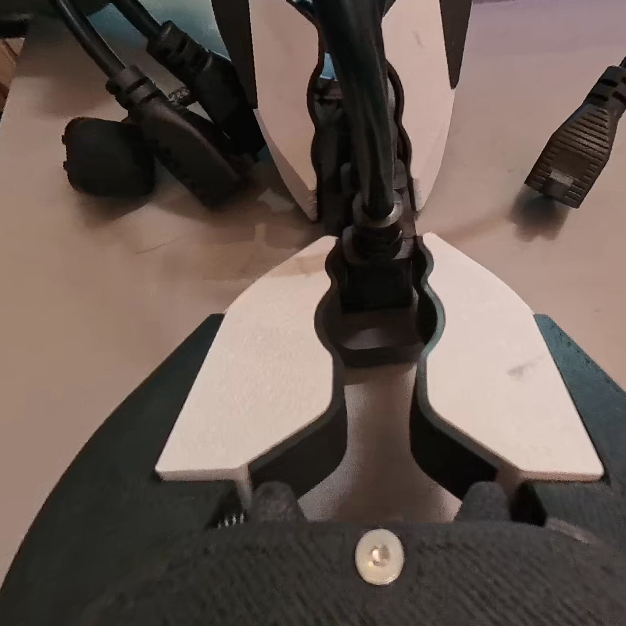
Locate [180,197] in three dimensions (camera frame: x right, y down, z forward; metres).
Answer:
(-0.064, -0.061, 0.218)

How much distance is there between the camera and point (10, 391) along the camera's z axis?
18.5 cm

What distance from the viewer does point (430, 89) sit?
158 millimetres

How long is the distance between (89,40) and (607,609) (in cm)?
22.7

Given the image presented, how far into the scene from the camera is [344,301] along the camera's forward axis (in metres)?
0.142

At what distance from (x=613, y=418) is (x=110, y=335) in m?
0.182

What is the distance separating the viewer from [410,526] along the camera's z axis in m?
0.055

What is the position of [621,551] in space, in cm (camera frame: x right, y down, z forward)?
(4.1, 3.1, 5.2)

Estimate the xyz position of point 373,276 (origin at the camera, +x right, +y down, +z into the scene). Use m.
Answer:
(0.020, -0.013, 0.128)

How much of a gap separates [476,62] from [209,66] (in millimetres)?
173

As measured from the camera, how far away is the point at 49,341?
193mm

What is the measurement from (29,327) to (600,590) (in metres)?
0.212

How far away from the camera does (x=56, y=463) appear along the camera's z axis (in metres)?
0.172

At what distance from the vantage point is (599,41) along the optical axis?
0.239m

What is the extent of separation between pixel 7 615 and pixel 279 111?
6.45 inches

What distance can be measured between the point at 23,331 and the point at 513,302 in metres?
0.194

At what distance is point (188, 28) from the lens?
27.7cm

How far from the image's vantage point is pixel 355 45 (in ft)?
0.223
